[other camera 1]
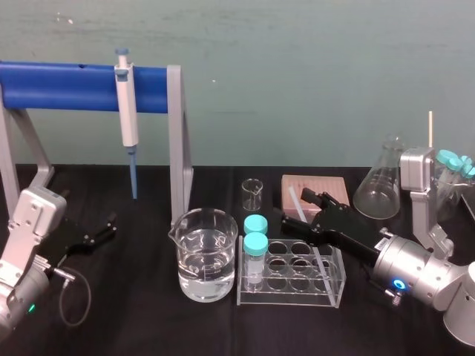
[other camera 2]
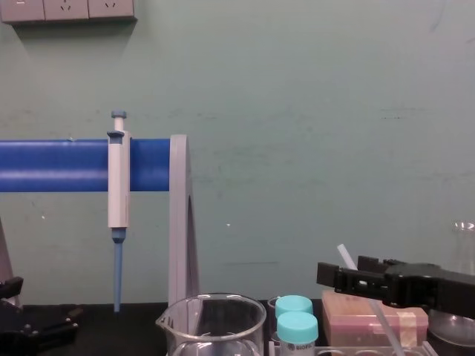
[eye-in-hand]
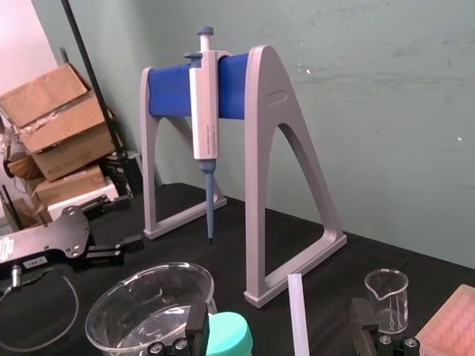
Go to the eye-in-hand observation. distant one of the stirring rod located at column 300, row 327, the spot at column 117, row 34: the spot at column 117, row 34
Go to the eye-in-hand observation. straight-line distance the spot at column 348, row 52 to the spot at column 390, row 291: 0.509 meters
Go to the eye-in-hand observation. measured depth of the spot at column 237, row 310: 0.405 meters
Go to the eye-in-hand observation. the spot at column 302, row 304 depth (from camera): 0.166 meters
